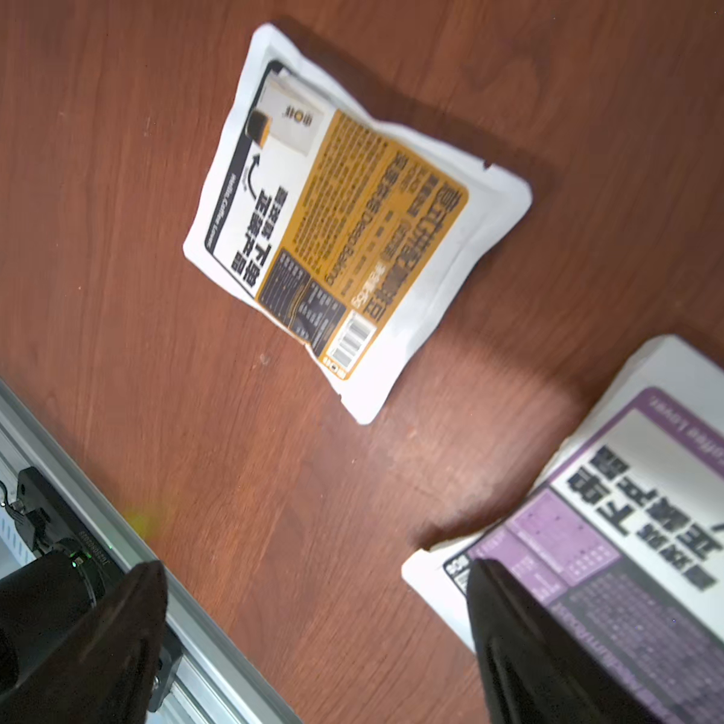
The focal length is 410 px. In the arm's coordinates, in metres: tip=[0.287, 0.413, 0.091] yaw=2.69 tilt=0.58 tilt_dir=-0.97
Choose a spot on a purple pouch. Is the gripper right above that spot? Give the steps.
Purple pouch: at (686, 538)
Where the gripper would land: (417, 459)
Offset right in the image ≈ 0.081 m
Offset up in the image ≈ -0.003 m
Image right, in the arm's axes = (cos(yaw), sin(yaw)) = (cos(2.69), sin(2.69)) = (-0.900, 0.436)
Image up, in the arm's axes = (-sin(yaw), cos(yaw)) = (-0.436, -0.900)
Move = offset right · image right + offset up · image up = 0.081 · (-0.900, 0.436) + (-0.003) · (-0.436, -0.900) = (-0.072, 0.038) m
New position = tip + move = (0.287, 0.413) + (-0.072, 0.038) = (0.215, 0.451) m
Distance to move = √((-0.072)² + 0.038²) = 0.081 m
Lined up (within 0.02 m)? 0.081 ≥ 0.02, so no
